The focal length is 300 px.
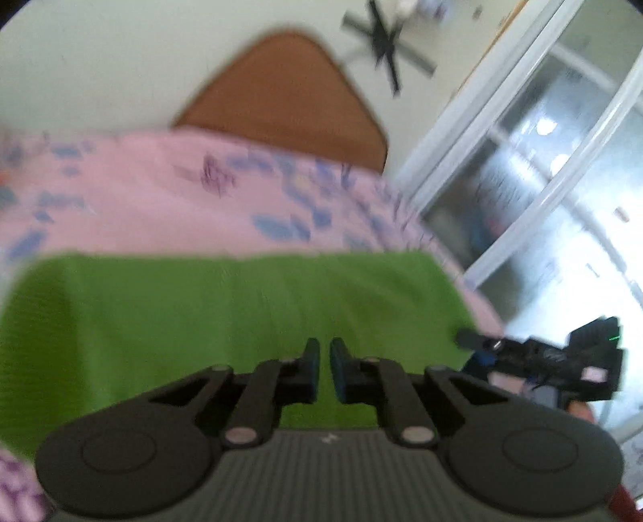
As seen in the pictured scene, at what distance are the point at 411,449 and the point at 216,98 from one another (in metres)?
0.419

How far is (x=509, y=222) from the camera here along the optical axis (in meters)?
0.526

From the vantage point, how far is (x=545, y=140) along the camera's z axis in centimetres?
44.0

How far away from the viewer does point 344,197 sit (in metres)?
0.420

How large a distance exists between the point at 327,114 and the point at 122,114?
12.08 inches

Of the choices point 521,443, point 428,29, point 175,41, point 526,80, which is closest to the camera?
point 521,443

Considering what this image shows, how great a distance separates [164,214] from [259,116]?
228 millimetres

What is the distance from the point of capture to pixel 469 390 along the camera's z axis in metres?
0.080

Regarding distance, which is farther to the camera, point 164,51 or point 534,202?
point 534,202

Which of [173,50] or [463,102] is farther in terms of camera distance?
[463,102]

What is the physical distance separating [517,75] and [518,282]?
0.450 m

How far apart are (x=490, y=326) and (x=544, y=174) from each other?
0.335 meters

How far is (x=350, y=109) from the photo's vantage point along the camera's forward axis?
440 millimetres

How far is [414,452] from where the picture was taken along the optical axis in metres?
0.052

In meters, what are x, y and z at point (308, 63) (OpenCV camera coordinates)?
(-0.030, -0.297, 0.341)

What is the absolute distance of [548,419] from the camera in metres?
0.054

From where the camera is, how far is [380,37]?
1.153 ft

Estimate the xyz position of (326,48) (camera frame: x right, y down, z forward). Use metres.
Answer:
(-0.005, -0.324, 0.337)

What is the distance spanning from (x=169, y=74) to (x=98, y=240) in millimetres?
241

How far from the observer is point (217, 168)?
1.029 feet

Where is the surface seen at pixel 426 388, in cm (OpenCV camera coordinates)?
(3.1, 3.6, 8.9)

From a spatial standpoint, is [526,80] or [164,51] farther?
[526,80]

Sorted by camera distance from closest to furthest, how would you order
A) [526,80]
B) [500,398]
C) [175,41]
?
[500,398] → [175,41] → [526,80]
